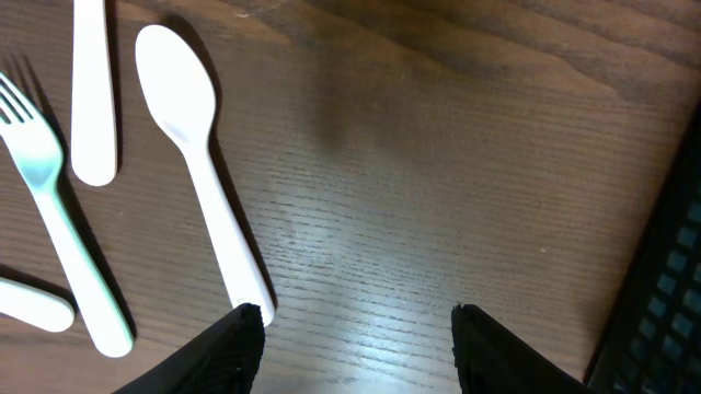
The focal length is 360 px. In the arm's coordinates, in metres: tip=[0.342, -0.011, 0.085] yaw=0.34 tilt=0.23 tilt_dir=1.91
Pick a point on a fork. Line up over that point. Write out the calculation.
Fork: pixel (27, 135)
Where the gripper would land: (351, 220)
Gap right in the picture ≈ -0.163 m
Gap up in the picture ≈ 0.044 m
Picture right, in the arm's axes = (cos(yaw), sin(yaw)) = (cos(0.34), sin(0.34)) = (0.943, 0.333)
Picture up, in the arm's axes = (-sin(yaw), cos(yaw)) = (-0.333, 0.943)
Move = gap right × picture right + gap up × picture up = -0.163 × (0.943, 0.333) + 0.044 × (-0.333, 0.943) = (-0.168, -0.013) m
New position = tip + move = (0.342, -0.011) + (-0.168, -0.013) = (0.174, -0.024) m
Distance to move = √((-0.168)² + (-0.013)²) = 0.169 m
Lined up before the move (within 0.02 m)? 0.169 ≥ 0.02, so no
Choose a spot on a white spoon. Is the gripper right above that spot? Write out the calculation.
White spoon: pixel (33, 305)
Where the gripper would land: (351, 220)
Gap right in the picture ≈ -0.180 m
Gap up in the picture ≈ -0.052 m
Picture right, in the arm's axes = (cos(yaw), sin(yaw)) = (cos(0.34), sin(0.34)) = (0.943, 0.333)
Picture up, in the arm's axes = (-sin(yaw), cos(yaw)) = (-0.333, 0.943)
Move = gap right × picture right + gap up × picture up = -0.180 × (0.943, 0.333) + (-0.052) × (-0.333, 0.943) = (-0.152, -0.109) m
New position = tip + move = (0.342, -0.011) + (-0.152, -0.109) = (0.190, -0.120) m
Distance to move = √((-0.152)² + (-0.109)²) = 0.187 m
Lined up (within 0.02 m)? 0.187 ≥ 0.02, so no
